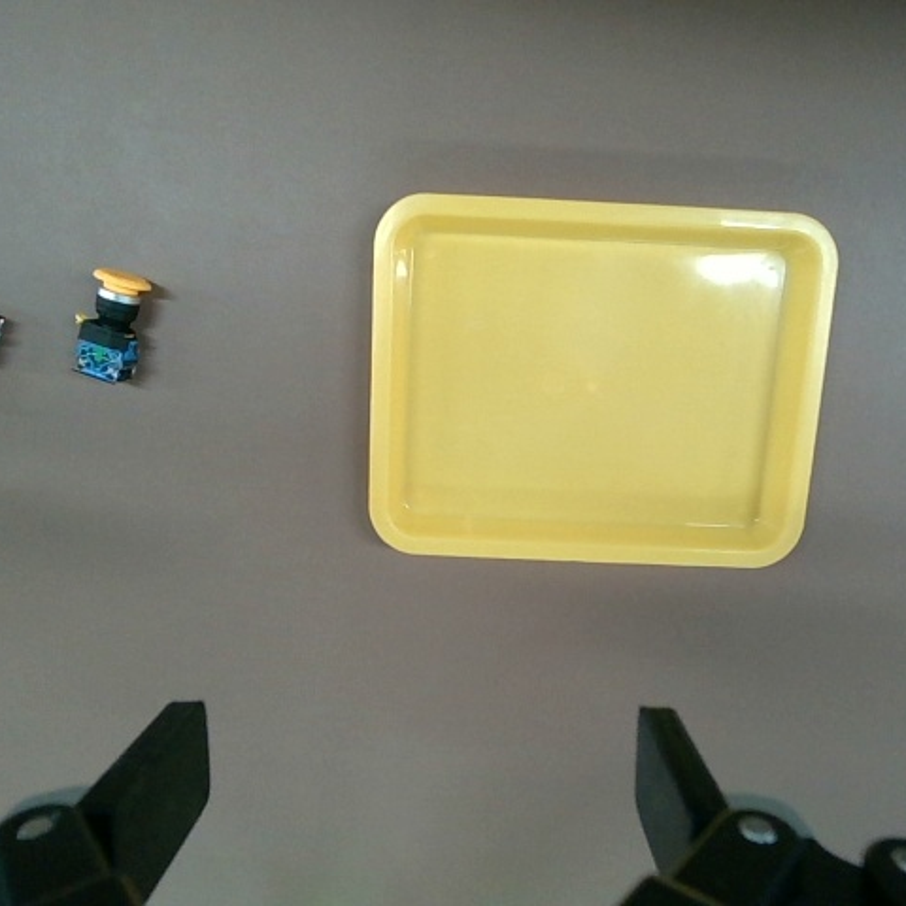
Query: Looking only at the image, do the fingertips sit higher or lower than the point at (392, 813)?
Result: higher
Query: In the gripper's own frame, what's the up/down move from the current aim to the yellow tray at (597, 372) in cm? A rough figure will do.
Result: 8 up
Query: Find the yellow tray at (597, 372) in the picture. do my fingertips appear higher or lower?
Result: lower
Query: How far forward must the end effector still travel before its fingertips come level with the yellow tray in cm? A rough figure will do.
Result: 41
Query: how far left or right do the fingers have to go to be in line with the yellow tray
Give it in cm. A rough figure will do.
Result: 11 to the right
